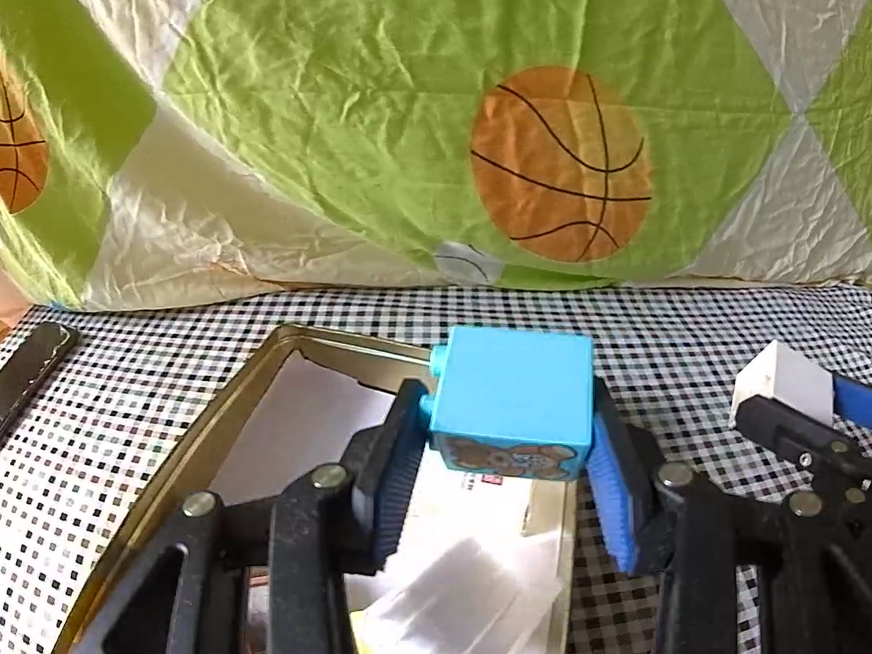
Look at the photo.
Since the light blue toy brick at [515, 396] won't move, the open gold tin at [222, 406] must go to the right in the image to meet it.
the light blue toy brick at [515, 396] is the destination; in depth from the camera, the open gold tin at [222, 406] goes closer
